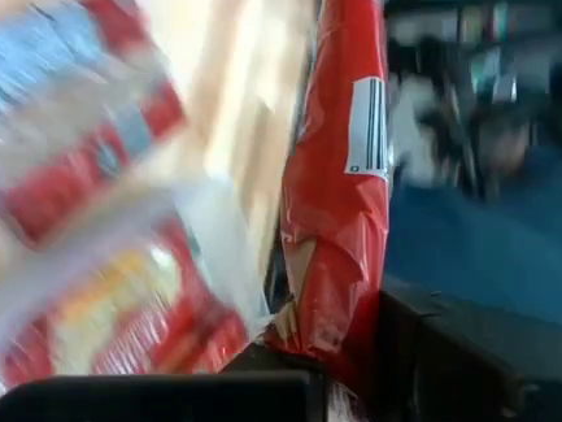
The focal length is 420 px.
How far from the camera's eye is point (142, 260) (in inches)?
12.30

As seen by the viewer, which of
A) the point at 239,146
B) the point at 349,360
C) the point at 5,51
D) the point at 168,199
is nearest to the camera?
the point at 349,360

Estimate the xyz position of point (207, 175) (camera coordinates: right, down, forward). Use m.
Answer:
(-0.069, -0.033, 0.400)

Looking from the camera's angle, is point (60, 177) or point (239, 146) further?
point (239, 146)

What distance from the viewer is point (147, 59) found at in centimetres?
32.6

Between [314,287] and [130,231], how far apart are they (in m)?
0.249

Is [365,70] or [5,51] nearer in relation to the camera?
[365,70]

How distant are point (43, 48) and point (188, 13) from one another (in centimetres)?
14.6

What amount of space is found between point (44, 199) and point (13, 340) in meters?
0.084

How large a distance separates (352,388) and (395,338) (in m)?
0.015

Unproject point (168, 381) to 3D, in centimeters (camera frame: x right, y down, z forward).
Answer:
(-1.0, 1.5, 3.8)

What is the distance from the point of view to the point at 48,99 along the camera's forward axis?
26.0 cm

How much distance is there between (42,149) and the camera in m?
0.259

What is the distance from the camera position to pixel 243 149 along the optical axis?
454 millimetres

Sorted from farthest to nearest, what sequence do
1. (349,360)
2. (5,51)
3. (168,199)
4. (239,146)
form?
(239,146) → (168,199) → (5,51) → (349,360)

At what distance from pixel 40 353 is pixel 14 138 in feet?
0.411

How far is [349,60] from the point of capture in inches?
3.59

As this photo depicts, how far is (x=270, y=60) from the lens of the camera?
49.1cm

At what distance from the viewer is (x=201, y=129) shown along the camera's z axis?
15.42 inches

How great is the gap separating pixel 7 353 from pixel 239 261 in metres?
0.227

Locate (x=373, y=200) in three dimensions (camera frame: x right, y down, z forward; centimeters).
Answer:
(1.8, -0.2, 8.3)

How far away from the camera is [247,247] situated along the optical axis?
0.453 meters

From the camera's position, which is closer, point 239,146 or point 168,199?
point 168,199
